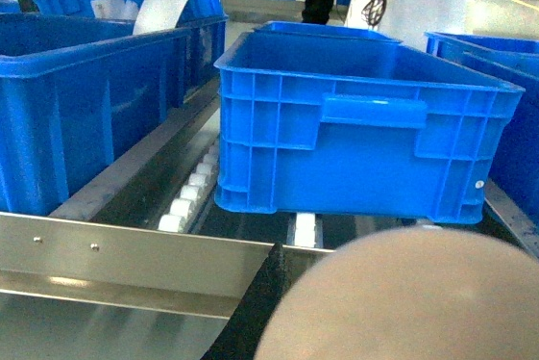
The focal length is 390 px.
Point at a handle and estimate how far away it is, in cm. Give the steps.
Position in the image: (357, 110)
Opposite edges: (323, 107), (425, 115)
Span in the image = √((425 - 323)² + (115 - 107)²) = 102 px
Real span ≈ 10.2 cm
Distance from the camera = focal length × real span / span in the image = 390 × 10.2 / 102 = 39.0 cm
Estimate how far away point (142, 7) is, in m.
0.767
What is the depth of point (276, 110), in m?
0.392
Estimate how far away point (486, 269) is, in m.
0.082
